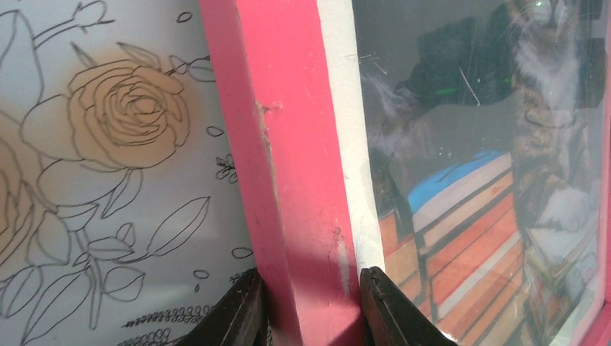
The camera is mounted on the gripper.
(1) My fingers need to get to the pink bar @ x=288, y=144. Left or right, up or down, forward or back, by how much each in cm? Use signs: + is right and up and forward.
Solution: [-0.6, +4.6, -0.2]
